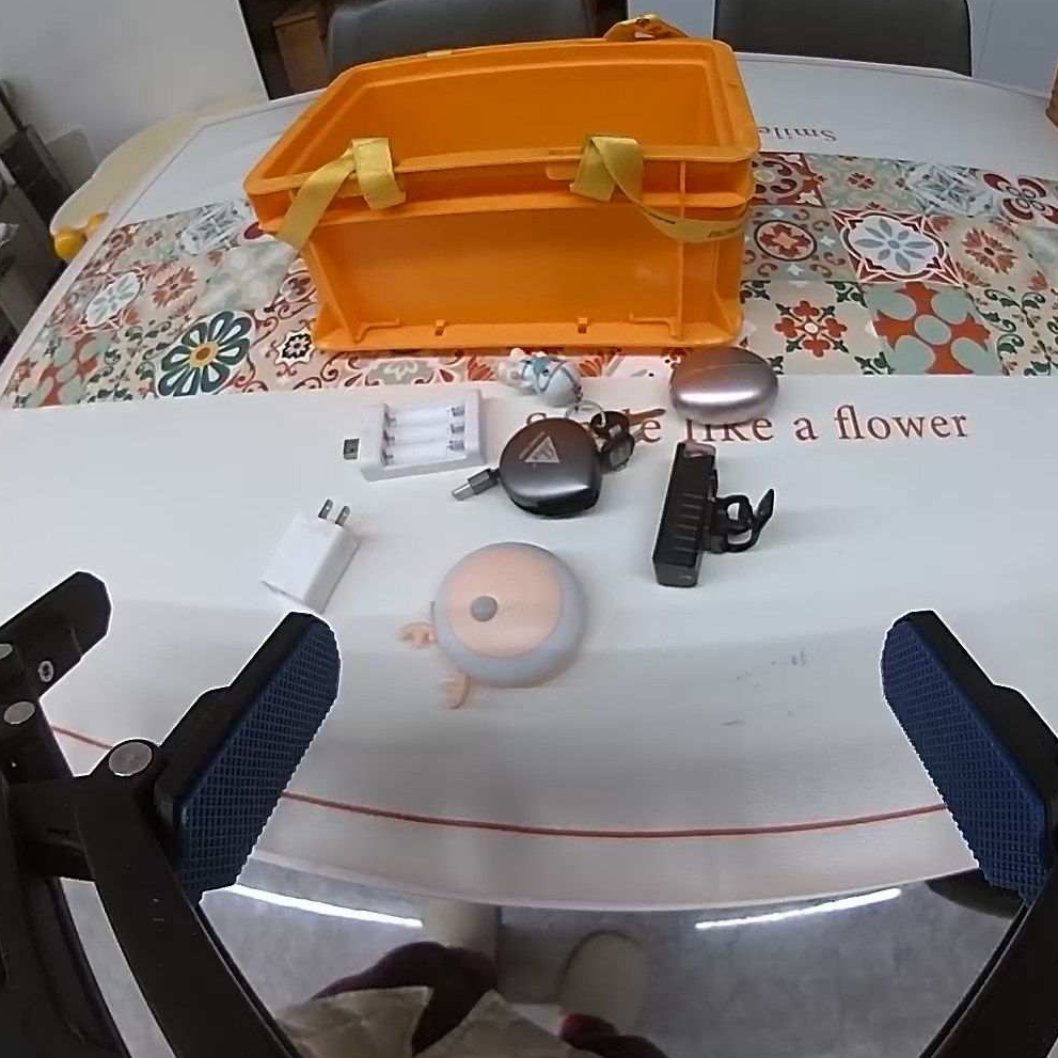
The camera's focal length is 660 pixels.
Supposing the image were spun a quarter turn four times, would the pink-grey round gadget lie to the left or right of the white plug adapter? right
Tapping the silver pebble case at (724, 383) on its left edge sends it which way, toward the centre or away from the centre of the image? away from the centre
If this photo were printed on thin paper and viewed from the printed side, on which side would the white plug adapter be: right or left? left
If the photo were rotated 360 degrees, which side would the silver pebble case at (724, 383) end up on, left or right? right
